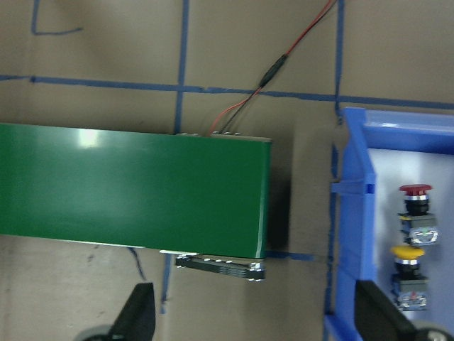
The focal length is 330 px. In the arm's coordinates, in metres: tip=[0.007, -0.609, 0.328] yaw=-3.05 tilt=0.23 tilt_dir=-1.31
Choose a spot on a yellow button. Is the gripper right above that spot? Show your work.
Yellow button: pixel (407, 252)
Going straight down, the gripper lands at: (247, 240)
Offset right in the image ≈ 0.206 m
Offset up in the image ≈ -0.020 m
Image right, in the arm's axes = (cos(yaw), sin(yaw)) = (cos(-3.05), sin(-3.05)) = (-0.996, -0.091)
Image up, in the arm's axes = (-sin(yaw), cos(yaw)) = (0.091, -0.996)
Move = offset right × image right + offset up × image up = 0.206 × (-0.996, -0.091) + (-0.020) × (0.091, -0.996) = (-0.207, 0.001) m
New position = tip + move = (0.007, -0.609) + (-0.207, 0.001) = (-0.200, -0.608) m
Distance to move = √((-0.207)² + 0.001²) = 0.207 m
Lined up (within 0.02 m)? 0.207 ≥ 0.02, so no
